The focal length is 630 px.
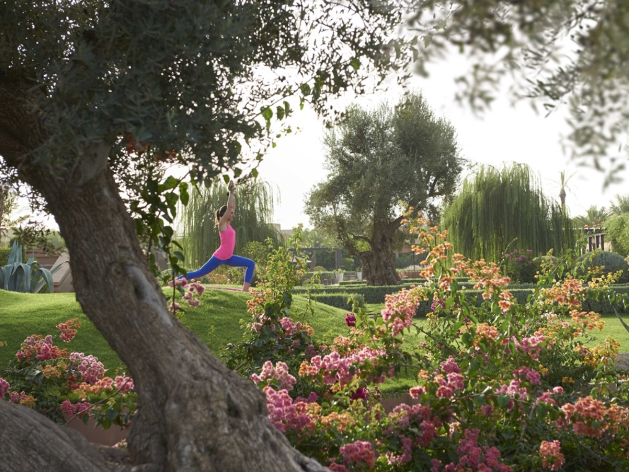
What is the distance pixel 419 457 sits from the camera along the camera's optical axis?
3.43 meters

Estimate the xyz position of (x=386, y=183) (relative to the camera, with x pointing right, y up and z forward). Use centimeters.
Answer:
(226, 164, 1967)

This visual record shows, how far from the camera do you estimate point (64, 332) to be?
519 centimetres

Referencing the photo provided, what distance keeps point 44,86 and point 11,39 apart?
367 mm

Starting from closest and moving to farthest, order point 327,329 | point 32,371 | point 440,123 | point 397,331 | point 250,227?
point 397,331 → point 32,371 → point 327,329 → point 440,123 → point 250,227

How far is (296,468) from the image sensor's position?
2.65 m

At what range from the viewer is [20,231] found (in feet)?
12.0

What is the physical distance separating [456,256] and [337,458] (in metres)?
1.76

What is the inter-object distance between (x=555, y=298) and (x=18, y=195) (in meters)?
4.15

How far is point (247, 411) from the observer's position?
2.67 m

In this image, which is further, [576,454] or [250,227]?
[250,227]

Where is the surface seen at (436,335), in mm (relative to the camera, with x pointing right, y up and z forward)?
(971, -795, 4995)

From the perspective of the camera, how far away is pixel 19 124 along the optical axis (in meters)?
3.06

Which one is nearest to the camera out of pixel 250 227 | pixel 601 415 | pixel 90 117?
pixel 90 117

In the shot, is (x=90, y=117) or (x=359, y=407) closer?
(x=90, y=117)

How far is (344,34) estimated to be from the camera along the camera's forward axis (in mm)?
3462

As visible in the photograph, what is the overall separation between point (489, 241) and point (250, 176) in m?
19.3

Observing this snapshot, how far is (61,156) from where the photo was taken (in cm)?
240

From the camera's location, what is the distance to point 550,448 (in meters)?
3.19

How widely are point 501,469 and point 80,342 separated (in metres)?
5.33

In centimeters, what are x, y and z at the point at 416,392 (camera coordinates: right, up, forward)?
(57, -88, 352)

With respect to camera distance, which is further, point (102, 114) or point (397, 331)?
point (397, 331)

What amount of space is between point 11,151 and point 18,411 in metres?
1.24
